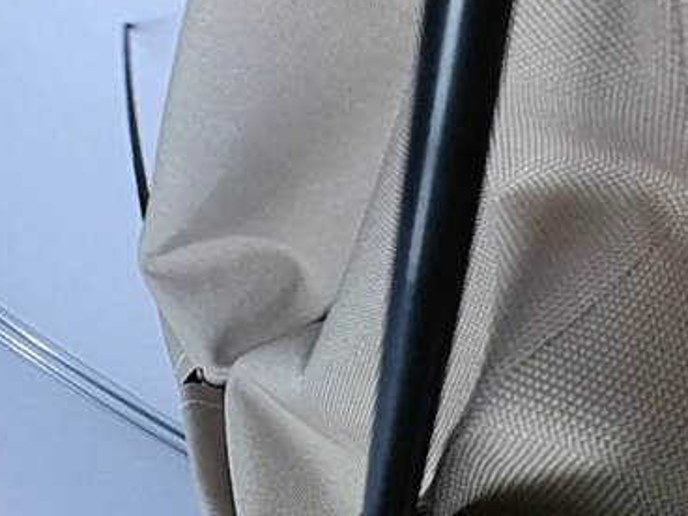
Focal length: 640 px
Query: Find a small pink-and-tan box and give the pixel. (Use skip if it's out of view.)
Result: skip
